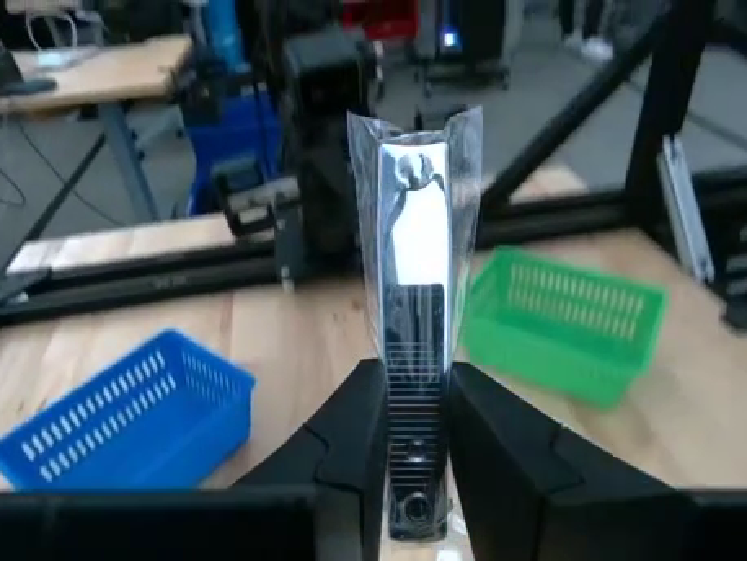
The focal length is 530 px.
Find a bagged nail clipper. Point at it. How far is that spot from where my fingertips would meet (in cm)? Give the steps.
Where the fingertips would meet: pixel (418, 390), depth ≈ 11.0 cm
Bagged nail clipper: pixel (418, 168), depth ≈ 10.7 cm
Forward = object depth - fingertip depth = 10.7 - 11.0 = -0.3 cm
Right of the fingertips ≈ 0.0 cm
Down from the fingertips ≈ -4.5 cm
Total distance = sqrt(forward^2 + right^2 + down^2) = sqrt((-0.3)^2 + 0.0^2 + (-4.5)^2) = 4.5 cm
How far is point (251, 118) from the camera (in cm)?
230.6
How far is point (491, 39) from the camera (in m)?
3.615
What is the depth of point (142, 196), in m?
2.207
